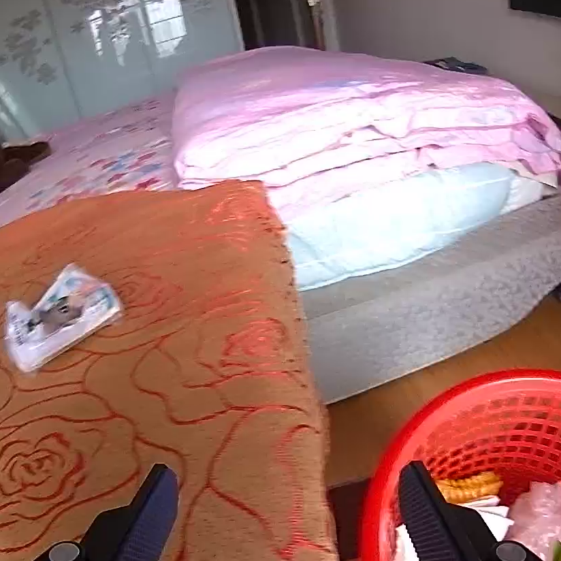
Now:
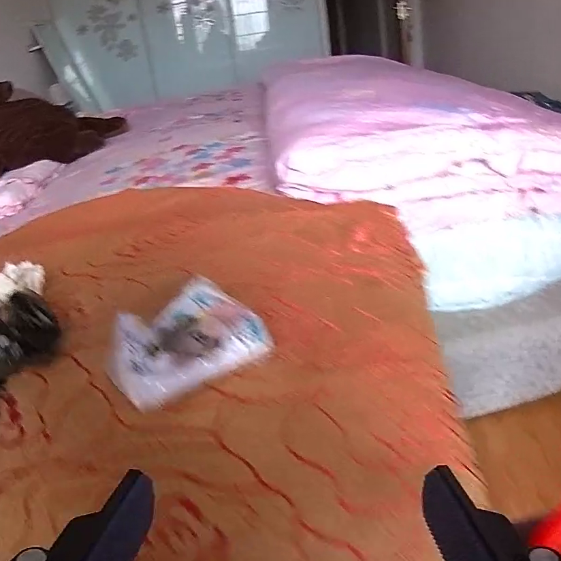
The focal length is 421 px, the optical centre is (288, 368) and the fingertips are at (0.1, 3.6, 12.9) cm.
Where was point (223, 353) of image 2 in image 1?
[83, 318]
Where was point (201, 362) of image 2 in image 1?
[67, 328]
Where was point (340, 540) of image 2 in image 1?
[169, 447]
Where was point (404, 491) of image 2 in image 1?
[222, 403]
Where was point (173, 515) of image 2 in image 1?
[47, 445]
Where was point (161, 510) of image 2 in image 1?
[39, 444]
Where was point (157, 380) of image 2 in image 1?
[34, 347]
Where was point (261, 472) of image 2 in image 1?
[113, 406]
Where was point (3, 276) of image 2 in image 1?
out of view
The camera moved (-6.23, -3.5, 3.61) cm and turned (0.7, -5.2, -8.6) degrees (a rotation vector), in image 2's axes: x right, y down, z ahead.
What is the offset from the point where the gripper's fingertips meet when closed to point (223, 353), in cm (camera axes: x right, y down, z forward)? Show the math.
In image 1: (83, 318)
Lens distortion: too large to triangulate
Depth: about 19.8 cm
Right of the camera = (x - centre x) * depth / focal length = (223 - 288) * 19.8 / 421 = -3.1 cm
Down from the camera = (y - centre y) * depth / focal length = (353 - 368) * 19.8 / 421 = -0.7 cm
Offset = (right, down, depth) - fingertips = (-3.1, -0.7, 19.8) - (0.1, 3.6, 12.9) = (-3.2, -4.3, 6.9) cm
Would the fingertips close on that exact spot? no
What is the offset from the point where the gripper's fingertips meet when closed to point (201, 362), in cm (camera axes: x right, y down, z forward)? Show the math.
In image 1: (67, 328)
Lens distortion: too large to triangulate
Depth: about 19.4 cm
Right of the camera = (x - centre x) * depth / focal length = (201 - 288) * 19.4 / 421 = -4.0 cm
Down from the camera = (y - centre y) * depth / focal length = (362 - 368) * 19.4 / 421 = -0.3 cm
Offset = (right, down, depth) - fingertips = (-4.0, -0.3, 19.4) - (0.1, 3.6, 12.9) = (-4.1, -3.9, 6.5) cm
Would the fingertips close on that exact spot? no
